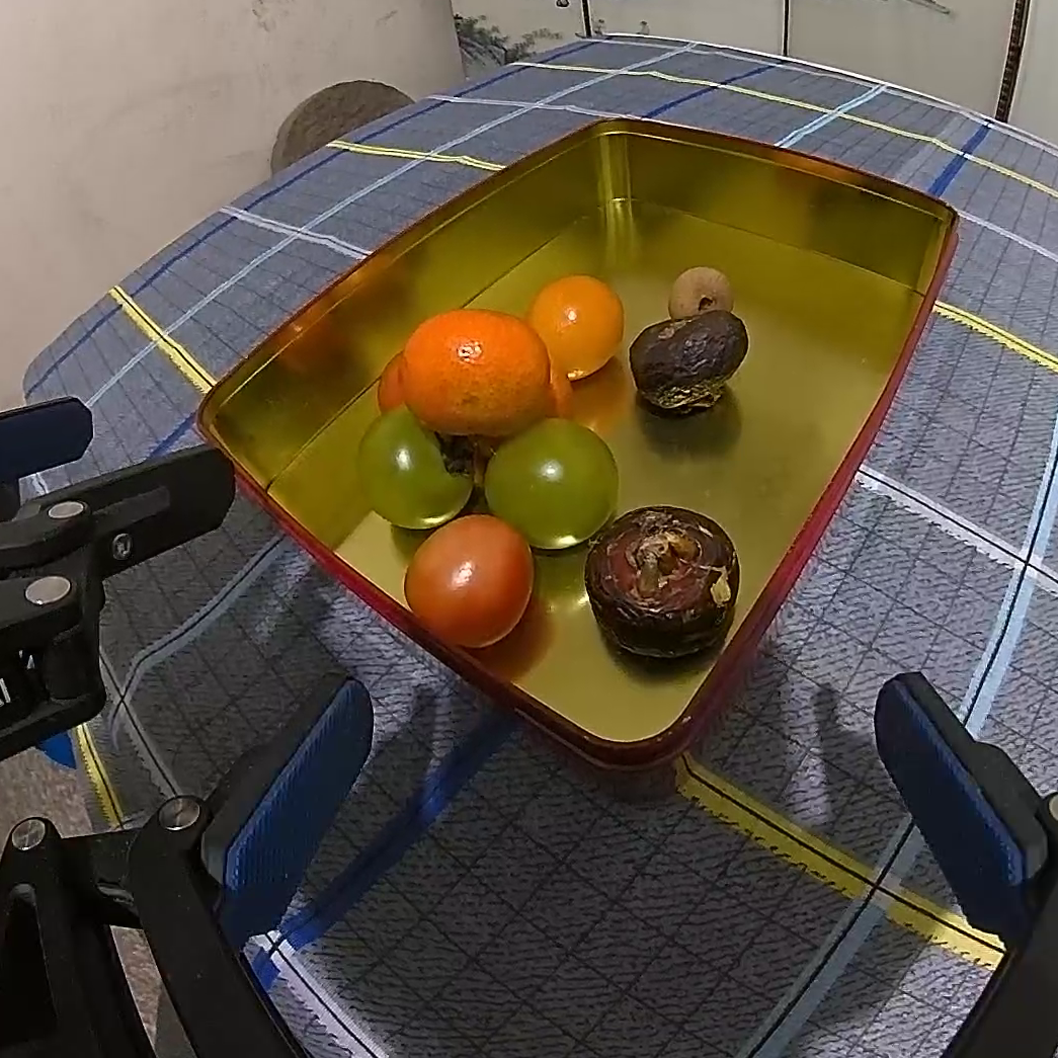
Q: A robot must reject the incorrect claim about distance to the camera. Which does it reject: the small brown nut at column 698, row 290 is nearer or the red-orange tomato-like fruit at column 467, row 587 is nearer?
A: The small brown nut is nearer.
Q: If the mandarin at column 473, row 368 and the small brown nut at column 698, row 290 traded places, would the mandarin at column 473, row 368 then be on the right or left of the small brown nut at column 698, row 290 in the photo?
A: Right.
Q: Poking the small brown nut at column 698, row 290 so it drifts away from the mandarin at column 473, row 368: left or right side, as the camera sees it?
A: Left.
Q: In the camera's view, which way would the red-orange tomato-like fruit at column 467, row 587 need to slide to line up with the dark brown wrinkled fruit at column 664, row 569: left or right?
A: Right.
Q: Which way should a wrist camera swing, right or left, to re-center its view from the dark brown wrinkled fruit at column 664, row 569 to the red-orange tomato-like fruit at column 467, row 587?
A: Left.
